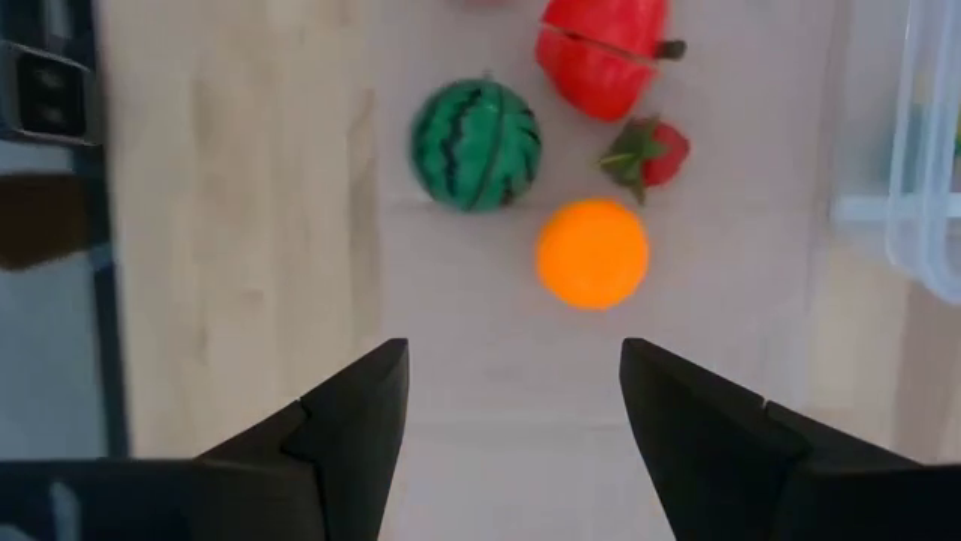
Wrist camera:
Using top-left origin pixel coordinates, which of the orange located at (592, 245) or the strawberry located at (641, 163) has the minimum vertical coordinate?
Answer: the strawberry
If the camera photo were rotated 180 degrees, which side of the strawberry located at (641, 163) would the watermelon appear on: right or left?
Answer: right
After the wrist spins the camera half a turn around its viewing axis, where would the watermelon be relative to the strawberry located at (641, 163): right or left?
Answer: right
